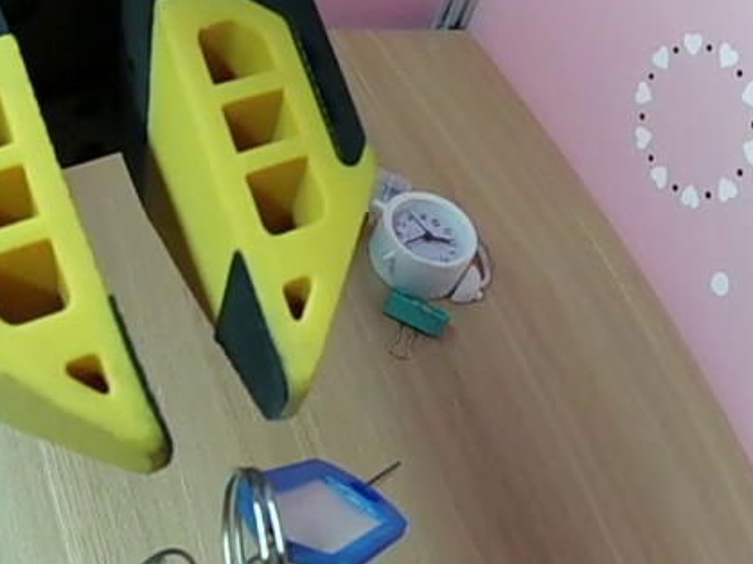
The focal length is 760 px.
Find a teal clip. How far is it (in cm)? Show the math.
Location: (414, 315)
Edges: (385, 298), (445, 328)
Size in the image = √((445 - 385)² + (328 - 298)²) = 67 px
Real size ≈ 5.5 cm
Distance from the camera = focal length · real size / size in the image = 760 · 5.5 / 67 = 62.4 cm
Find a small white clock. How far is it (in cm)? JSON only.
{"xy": [428, 237], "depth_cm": 64.2}
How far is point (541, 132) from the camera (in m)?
0.84
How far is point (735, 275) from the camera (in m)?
0.62
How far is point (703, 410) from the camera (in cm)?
61.7
